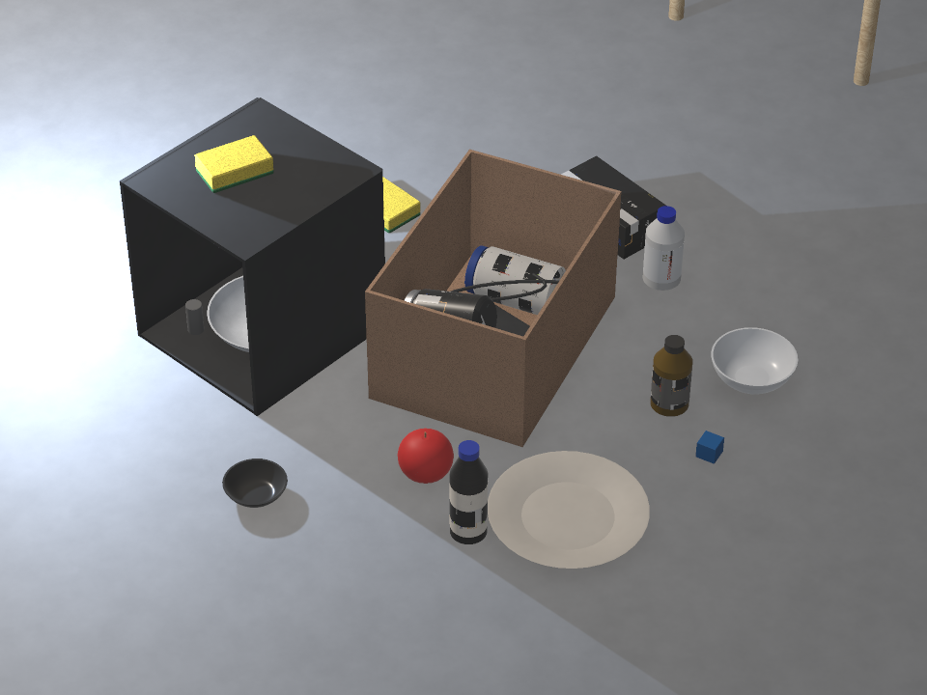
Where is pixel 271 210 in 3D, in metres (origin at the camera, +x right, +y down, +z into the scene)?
(-0.285, -0.203, 3.575)

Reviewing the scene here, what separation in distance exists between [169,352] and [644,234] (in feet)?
2.651

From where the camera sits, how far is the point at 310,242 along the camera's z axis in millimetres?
3593

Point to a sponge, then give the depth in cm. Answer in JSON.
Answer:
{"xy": [234, 163], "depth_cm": 360.8}

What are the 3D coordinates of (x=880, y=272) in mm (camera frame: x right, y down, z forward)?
(685, -123, 3956)

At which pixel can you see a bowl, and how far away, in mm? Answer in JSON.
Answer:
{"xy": [754, 360], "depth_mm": 3790}

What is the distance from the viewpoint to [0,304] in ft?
12.773

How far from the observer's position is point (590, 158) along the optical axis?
4179 mm

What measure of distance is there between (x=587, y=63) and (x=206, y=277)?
0.907 m

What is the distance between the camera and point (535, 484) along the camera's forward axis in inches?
141.20

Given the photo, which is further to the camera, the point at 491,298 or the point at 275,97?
the point at 275,97

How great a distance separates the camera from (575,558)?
3469 mm

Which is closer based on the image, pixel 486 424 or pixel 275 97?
pixel 486 424

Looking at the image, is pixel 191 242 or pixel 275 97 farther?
pixel 275 97

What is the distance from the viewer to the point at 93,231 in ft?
13.225

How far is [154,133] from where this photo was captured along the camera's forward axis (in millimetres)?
4229

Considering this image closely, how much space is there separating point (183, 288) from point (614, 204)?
0.704 metres

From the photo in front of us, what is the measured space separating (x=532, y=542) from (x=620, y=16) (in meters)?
1.358

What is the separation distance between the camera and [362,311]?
378.7cm
